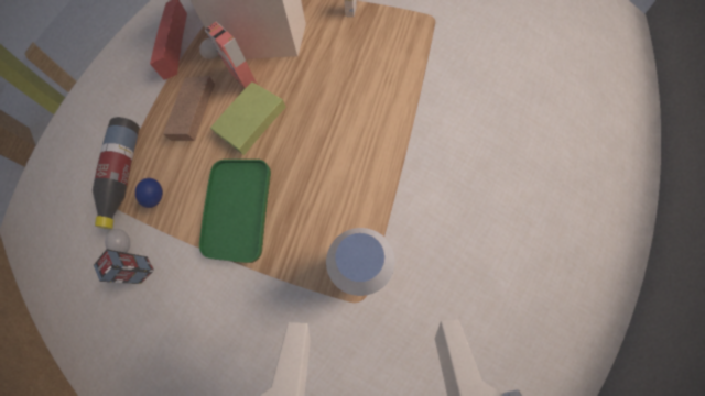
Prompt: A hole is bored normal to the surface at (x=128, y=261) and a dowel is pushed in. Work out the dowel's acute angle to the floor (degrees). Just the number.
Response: 0

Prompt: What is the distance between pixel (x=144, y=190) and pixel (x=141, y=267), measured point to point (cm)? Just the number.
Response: 9.9

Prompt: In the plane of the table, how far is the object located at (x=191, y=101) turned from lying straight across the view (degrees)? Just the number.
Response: 84

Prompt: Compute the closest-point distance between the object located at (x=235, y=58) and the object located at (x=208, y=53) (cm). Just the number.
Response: 4.4

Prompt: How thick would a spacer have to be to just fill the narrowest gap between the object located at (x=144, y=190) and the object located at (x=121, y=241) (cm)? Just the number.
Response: 4.8

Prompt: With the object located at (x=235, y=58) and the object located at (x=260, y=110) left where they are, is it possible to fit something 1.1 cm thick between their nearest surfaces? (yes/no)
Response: No.

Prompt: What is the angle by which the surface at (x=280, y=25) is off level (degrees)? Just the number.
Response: 90

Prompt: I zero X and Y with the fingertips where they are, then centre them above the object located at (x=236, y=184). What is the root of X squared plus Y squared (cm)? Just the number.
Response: 19.1

